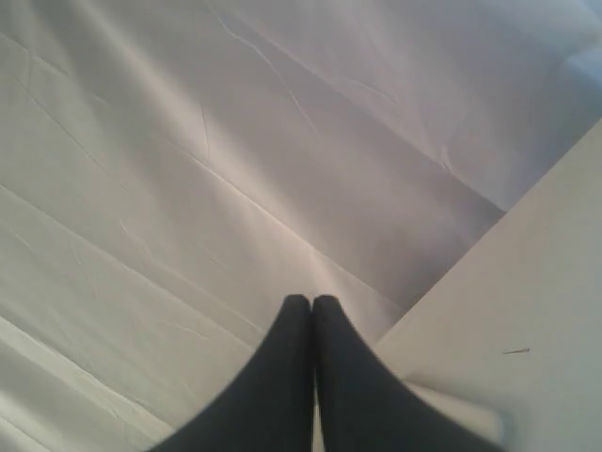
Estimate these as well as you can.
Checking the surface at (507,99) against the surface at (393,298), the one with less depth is the surface at (507,99).
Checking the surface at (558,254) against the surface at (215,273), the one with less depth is the surface at (558,254).
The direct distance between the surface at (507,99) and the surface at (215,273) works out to 58.1 centimetres.
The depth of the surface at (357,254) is 83.0 centimetres.
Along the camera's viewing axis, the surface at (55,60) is 82.1 centimetres out.
